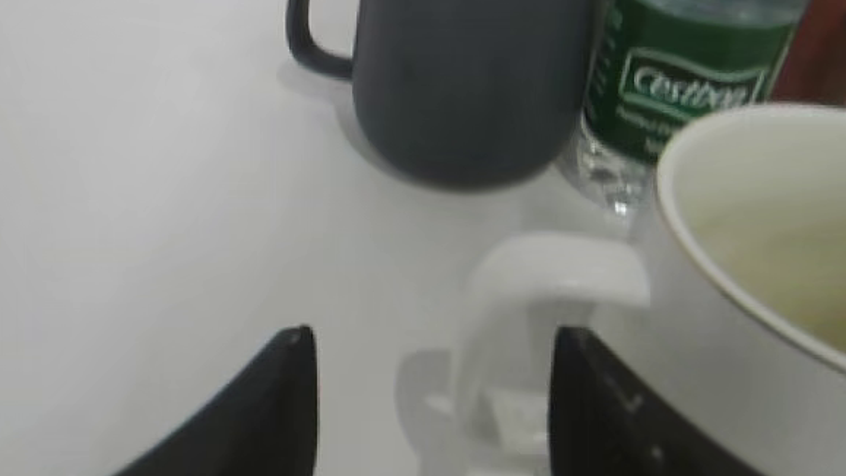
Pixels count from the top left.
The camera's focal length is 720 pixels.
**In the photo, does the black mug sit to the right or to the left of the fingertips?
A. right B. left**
A

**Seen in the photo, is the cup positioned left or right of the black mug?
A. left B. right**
B

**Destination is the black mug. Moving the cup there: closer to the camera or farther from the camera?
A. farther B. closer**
A

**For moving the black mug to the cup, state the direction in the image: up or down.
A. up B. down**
B

